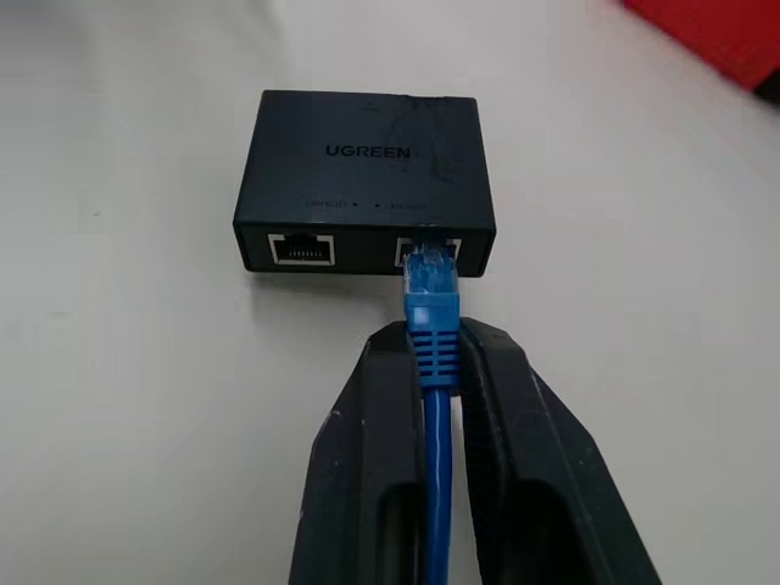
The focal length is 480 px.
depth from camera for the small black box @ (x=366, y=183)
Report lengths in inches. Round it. 4 in
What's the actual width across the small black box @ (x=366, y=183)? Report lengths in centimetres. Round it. 6 cm
